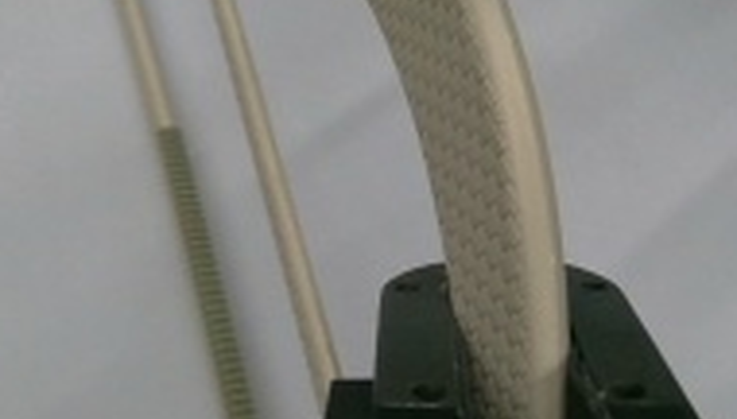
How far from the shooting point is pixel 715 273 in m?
0.19

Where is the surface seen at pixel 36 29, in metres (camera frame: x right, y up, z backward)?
(-0.092, 0.050, -0.245)

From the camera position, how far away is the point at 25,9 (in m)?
0.25

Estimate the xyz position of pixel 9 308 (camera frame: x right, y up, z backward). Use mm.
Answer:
(-84, -24, -200)

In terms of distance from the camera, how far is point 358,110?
0.736 ft

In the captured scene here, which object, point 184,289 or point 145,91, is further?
point 145,91

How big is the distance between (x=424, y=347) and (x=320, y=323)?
109mm

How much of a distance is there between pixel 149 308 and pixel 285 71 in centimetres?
7.5

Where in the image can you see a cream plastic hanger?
(486,153)

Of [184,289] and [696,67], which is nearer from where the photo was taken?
[184,289]

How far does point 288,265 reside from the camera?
7.96 inches

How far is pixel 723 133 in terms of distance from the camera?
0.21 meters

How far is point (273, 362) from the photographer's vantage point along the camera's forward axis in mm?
190

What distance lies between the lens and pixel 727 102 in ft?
0.72

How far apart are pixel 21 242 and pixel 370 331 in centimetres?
8.9

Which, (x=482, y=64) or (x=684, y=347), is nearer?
(x=482, y=64)

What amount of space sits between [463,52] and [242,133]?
0.505 ft

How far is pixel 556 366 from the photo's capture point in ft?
0.26
